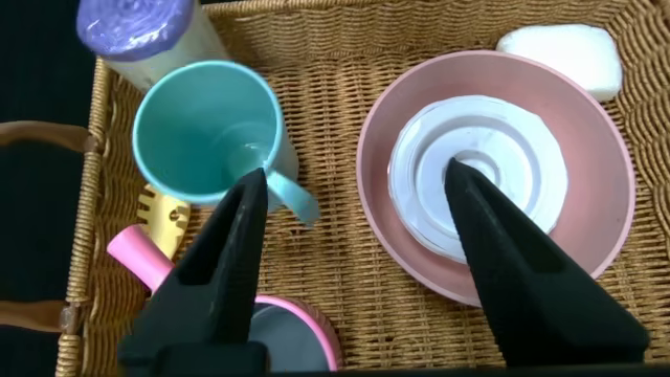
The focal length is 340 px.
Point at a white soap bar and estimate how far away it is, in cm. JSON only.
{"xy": [571, 47], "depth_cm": 25.6}
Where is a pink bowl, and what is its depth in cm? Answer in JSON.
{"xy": [492, 73], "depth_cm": 21.0}
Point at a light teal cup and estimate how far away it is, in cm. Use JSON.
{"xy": [210, 135], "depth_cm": 24.2}
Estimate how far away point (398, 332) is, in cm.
23.5
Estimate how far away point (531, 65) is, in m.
0.202
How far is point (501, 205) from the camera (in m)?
0.096
